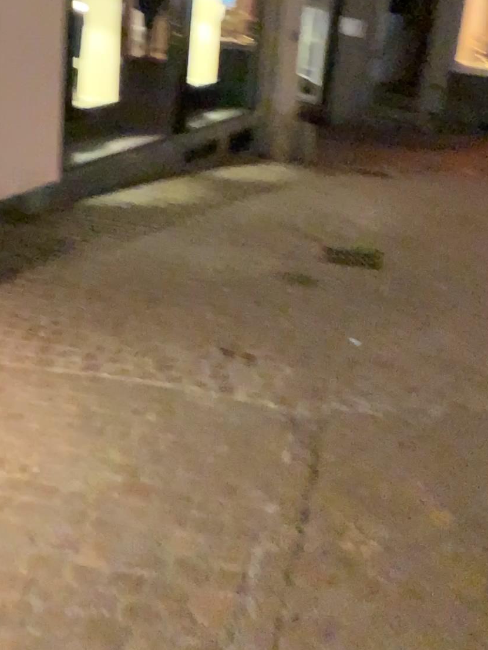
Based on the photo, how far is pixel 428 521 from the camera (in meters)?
2.74

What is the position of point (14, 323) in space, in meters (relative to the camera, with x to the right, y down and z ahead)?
(-1.00, 0.00, 4.05)

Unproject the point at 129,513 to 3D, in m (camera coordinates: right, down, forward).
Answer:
(-0.32, 0.52, 2.60)

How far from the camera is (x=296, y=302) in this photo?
16.0 ft

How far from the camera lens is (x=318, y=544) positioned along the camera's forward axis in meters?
2.58

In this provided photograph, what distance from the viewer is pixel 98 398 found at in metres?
3.37

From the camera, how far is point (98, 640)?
2052mm

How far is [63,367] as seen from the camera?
3625 mm

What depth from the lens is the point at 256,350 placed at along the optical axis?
4.09 meters

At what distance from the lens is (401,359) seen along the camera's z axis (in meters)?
4.16

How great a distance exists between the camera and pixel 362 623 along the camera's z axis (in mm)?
2243
